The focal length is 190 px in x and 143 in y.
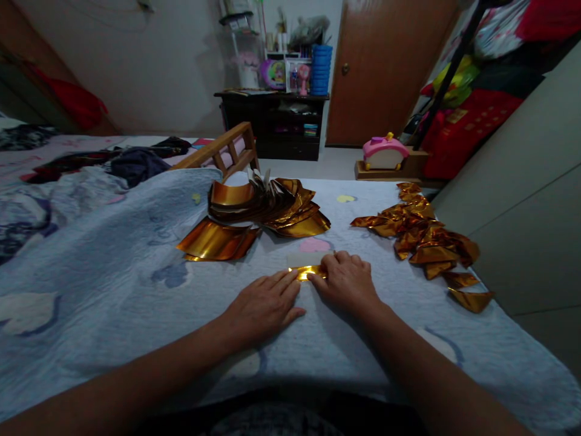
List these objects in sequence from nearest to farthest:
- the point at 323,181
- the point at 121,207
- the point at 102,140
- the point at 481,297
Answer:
the point at 481,297 → the point at 121,207 → the point at 323,181 → the point at 102,140

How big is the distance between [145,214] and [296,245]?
363 mm

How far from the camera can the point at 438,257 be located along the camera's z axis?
339 mm

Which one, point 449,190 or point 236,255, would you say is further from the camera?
point 449,190

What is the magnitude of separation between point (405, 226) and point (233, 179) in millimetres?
550

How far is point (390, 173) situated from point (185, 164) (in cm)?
107.5

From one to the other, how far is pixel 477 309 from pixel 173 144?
4.382 feet

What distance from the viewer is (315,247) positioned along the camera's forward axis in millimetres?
416

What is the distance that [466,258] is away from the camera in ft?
1.179

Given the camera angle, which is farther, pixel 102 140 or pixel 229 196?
pixel 102 140

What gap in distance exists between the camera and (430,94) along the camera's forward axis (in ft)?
4.209

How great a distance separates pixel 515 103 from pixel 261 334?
1.303m

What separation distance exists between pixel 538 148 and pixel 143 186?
4.586ft

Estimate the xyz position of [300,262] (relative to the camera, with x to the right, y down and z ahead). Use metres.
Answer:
(0.022, 0.121, 0.386)

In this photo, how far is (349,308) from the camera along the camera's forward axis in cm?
27.4

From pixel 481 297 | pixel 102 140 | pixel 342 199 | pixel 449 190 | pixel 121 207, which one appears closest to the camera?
pixel 481 297

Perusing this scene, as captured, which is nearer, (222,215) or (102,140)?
(222,215)

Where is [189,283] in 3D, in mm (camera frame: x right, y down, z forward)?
(-183, 157, 360)

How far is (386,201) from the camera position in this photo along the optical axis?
1.752 feet

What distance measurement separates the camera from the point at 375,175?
1153 mm

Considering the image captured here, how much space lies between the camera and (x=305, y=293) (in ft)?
1.093

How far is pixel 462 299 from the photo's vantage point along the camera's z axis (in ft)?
0.995

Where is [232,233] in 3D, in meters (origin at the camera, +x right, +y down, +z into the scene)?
(-0.126, 0.045, 0.427)
